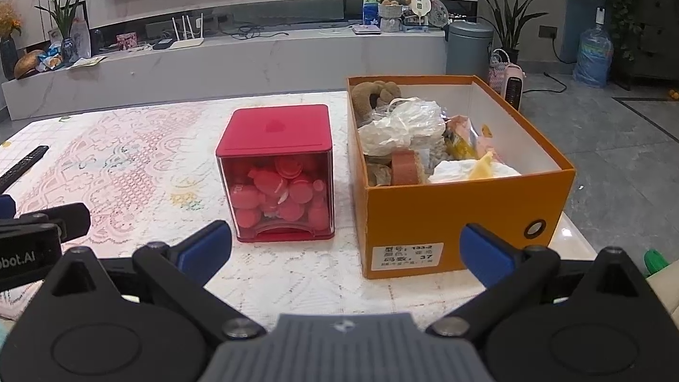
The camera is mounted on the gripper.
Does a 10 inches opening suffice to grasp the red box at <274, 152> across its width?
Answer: yes
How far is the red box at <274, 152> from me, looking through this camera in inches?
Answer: Its depth is about 12.9 inches.
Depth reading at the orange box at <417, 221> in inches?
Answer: The camera is 11.5 inches from the orange box at <417, 221>.
